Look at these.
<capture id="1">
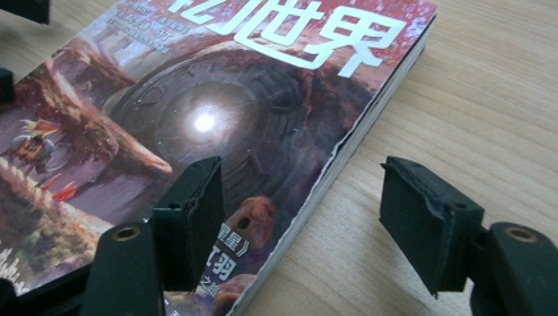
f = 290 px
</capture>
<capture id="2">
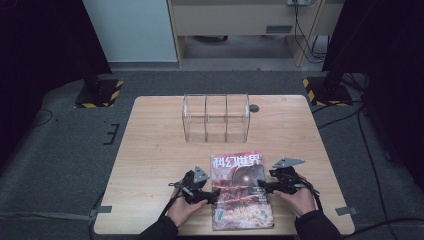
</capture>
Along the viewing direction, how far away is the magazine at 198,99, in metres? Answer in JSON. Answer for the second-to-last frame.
{"value_m": 0.144}

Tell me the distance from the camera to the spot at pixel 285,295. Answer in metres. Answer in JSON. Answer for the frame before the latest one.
{"value_m": 0.113}

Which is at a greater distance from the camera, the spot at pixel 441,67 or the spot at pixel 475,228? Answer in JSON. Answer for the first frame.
{"value": "spot at pixel 441,67"}

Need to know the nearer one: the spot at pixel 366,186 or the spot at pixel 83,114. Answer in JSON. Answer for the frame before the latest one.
{"value": "spot at pixel 366,186"}

